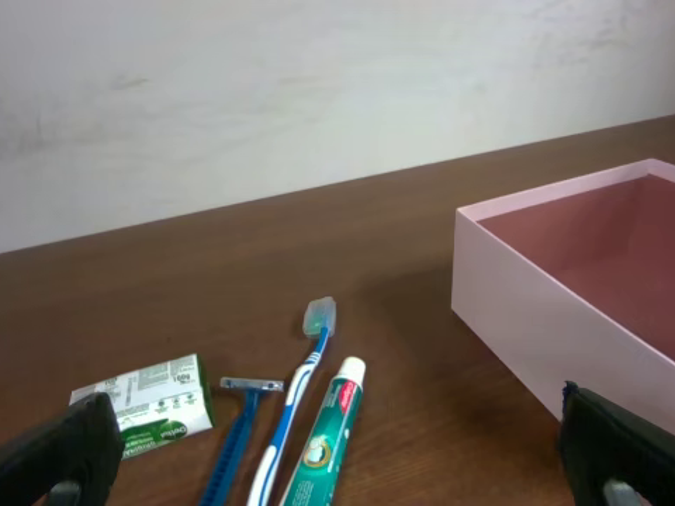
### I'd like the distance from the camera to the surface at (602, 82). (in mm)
~691 mm

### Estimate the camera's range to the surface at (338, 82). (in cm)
~58.0 cm

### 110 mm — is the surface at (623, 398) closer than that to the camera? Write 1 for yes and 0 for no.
0

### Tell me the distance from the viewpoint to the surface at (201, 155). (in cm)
~57.6 cm

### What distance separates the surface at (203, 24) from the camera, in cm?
~50.9 cm

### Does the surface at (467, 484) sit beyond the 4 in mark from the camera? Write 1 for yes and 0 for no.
1

